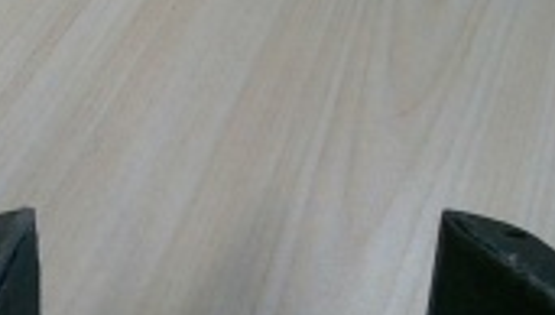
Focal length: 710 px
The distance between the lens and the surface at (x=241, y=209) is 0.15 m.
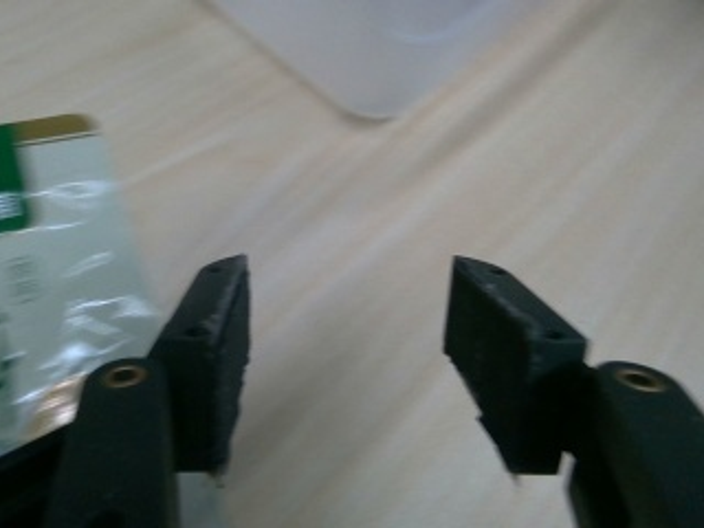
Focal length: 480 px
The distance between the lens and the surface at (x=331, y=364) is 0.16 m.
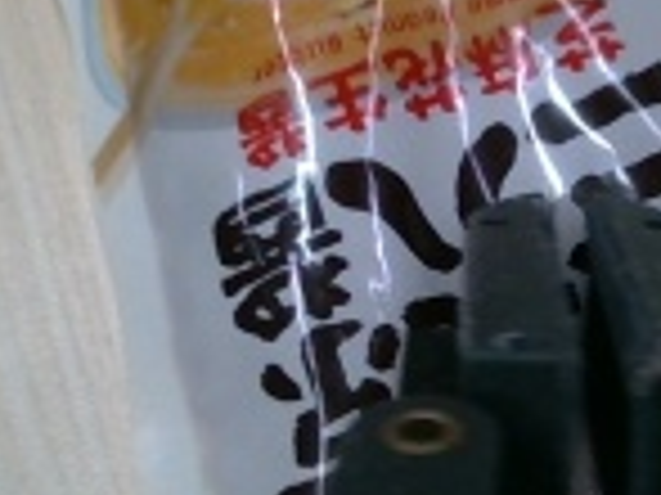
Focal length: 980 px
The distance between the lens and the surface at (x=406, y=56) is 0.12 m.
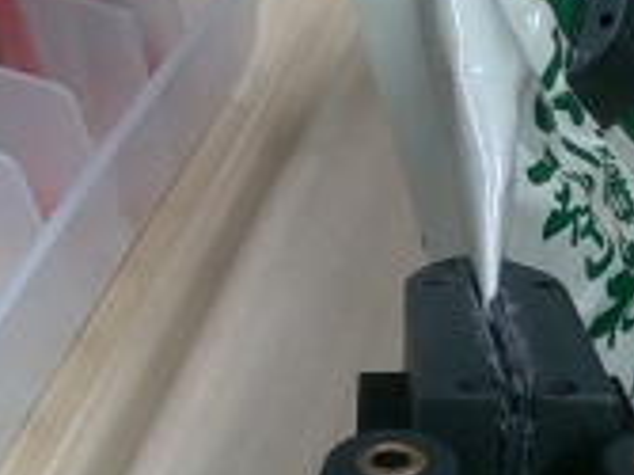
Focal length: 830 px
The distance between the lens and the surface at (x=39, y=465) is 0.20 m.
